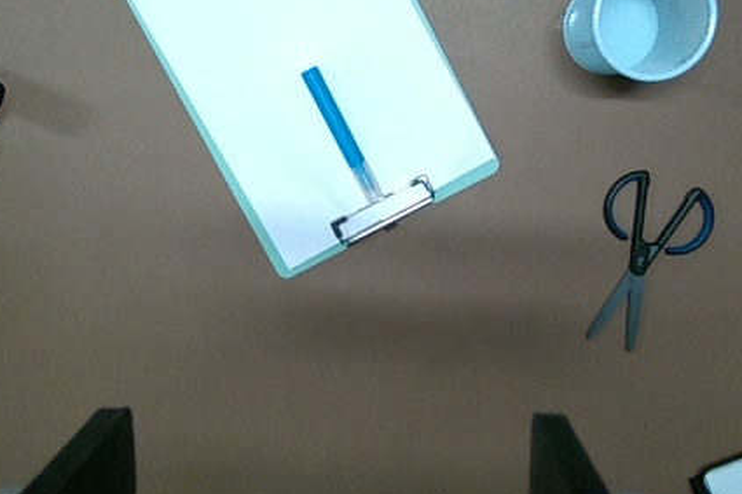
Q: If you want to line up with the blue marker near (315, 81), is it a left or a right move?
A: Left.
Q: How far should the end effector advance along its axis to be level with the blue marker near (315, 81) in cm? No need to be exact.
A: 43 cm.
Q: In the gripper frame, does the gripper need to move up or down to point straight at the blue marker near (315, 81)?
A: Up.
